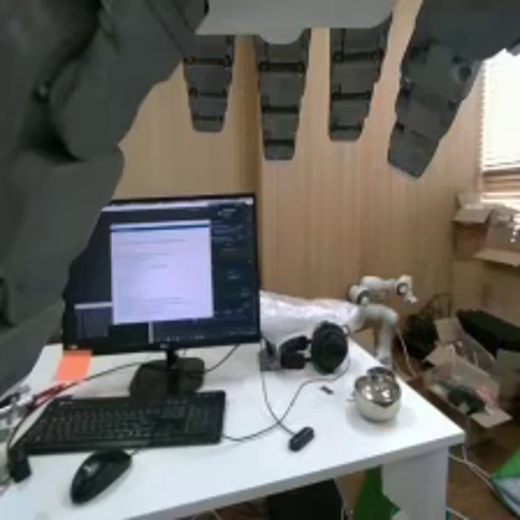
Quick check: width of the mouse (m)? 0.055 m.
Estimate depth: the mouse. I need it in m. 0.581 m.
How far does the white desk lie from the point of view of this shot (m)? 0.688 m.
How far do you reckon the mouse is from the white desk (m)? 0.493 m.
